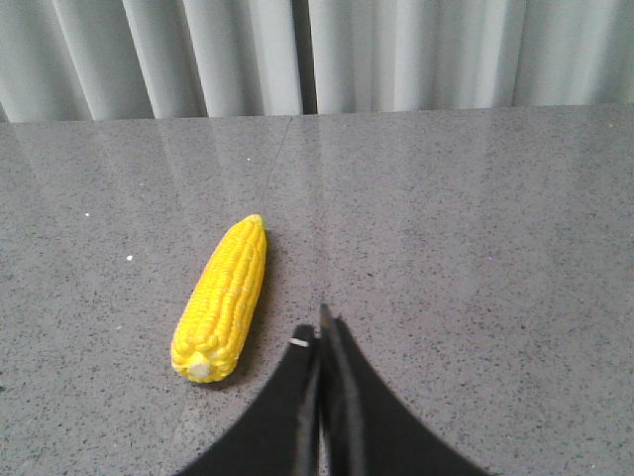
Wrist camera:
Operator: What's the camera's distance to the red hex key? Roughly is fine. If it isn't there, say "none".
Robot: none
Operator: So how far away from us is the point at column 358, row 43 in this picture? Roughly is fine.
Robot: Around 689 mm
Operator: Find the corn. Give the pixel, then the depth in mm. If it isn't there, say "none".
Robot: column 224, row 299, 345 mm
